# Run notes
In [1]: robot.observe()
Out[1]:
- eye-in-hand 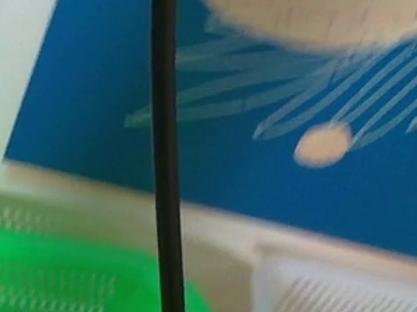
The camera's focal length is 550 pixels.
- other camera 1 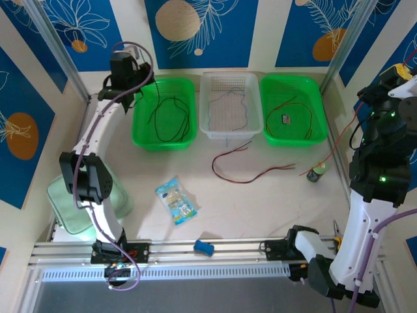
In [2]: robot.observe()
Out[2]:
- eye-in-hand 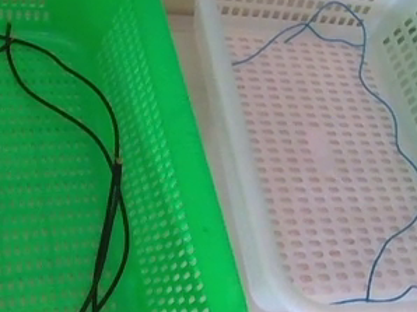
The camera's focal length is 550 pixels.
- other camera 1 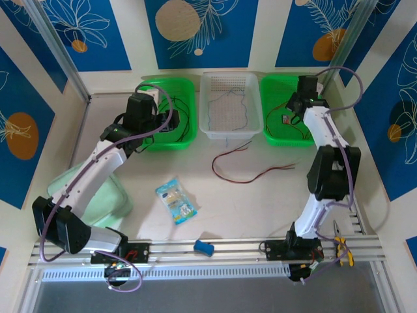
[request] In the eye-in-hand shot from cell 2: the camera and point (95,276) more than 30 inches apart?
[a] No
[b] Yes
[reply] a
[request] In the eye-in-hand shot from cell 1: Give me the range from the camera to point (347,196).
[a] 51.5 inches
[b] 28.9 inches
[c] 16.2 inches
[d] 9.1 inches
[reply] c
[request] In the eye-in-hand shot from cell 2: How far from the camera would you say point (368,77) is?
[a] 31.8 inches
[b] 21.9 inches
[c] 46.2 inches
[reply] b
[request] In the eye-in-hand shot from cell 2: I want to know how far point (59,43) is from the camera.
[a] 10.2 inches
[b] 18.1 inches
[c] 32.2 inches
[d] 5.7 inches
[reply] b
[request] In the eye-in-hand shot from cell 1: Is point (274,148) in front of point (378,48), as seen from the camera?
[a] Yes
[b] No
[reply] b
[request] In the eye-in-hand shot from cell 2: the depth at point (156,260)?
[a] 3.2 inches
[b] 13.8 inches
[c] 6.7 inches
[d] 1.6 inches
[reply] b
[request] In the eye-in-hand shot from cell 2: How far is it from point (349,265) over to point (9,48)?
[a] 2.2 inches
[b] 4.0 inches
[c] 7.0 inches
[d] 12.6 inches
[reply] d
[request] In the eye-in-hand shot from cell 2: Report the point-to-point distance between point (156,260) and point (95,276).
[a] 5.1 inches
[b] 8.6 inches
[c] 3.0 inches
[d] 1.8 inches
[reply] d
